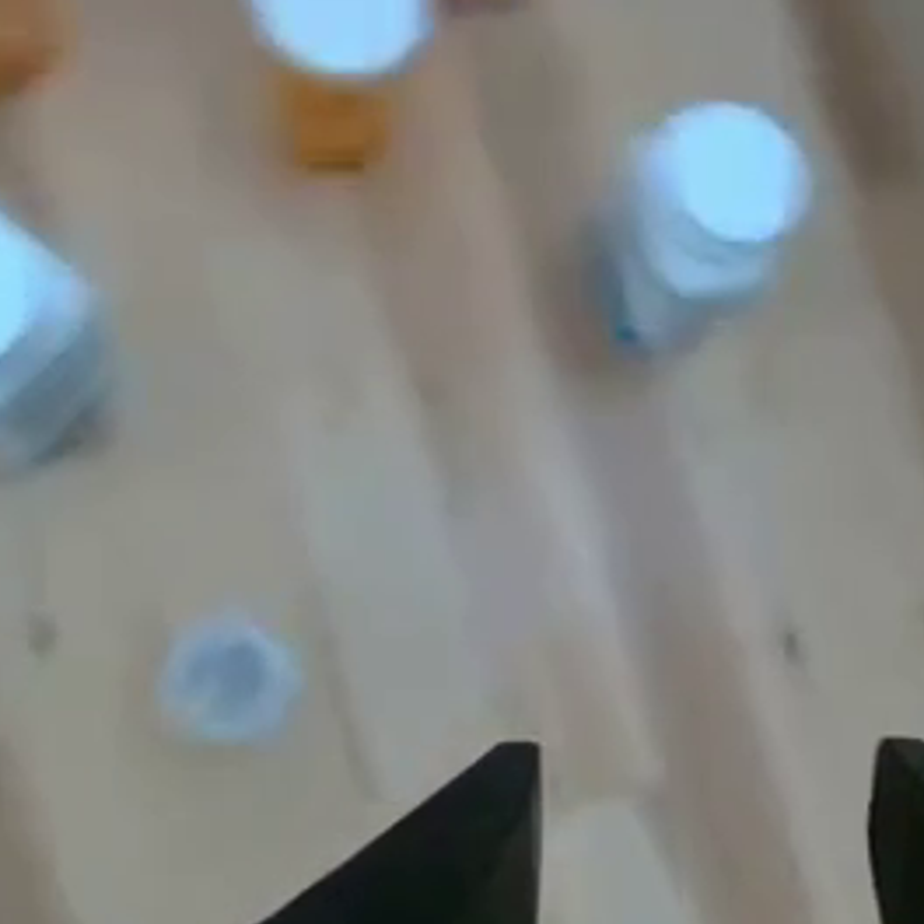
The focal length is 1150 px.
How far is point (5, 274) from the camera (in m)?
0.252
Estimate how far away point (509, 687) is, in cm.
35.9
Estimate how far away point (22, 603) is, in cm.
32.4
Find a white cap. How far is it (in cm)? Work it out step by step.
Position in the image: (344, 12)
Edges: (257, 21), (432, 21)
Apparent span = 432 - 257 = 175 px
True span ≈ 4.5 cm
Distance from the camera = focal length · true span / apparent span = 1150 · 4.5 / 175 = 29.6 cm
